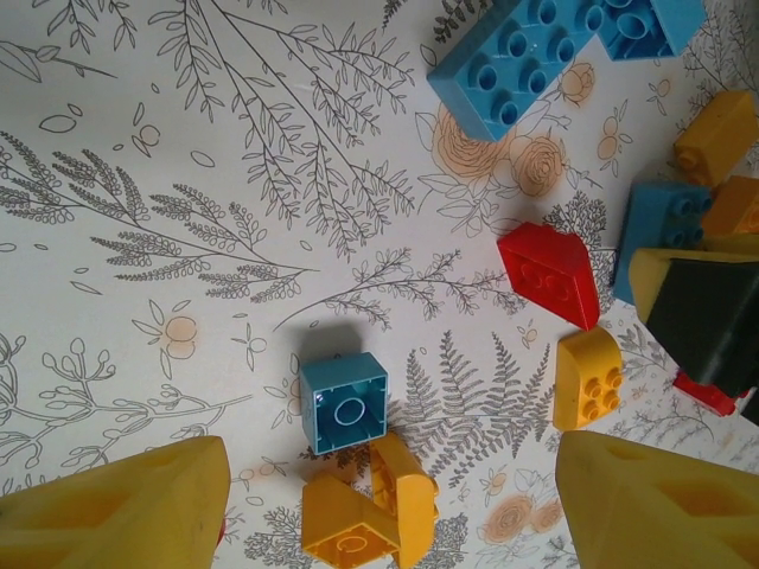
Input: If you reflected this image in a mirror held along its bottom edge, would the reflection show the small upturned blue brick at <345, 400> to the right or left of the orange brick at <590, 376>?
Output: left
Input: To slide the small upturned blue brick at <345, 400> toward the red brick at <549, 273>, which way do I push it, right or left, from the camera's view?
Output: right
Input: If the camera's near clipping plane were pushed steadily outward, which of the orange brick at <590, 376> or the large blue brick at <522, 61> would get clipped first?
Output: the large blue brick
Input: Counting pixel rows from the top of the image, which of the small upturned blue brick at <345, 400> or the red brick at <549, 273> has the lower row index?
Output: the red brick
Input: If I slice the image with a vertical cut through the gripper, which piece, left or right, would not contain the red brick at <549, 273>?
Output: left
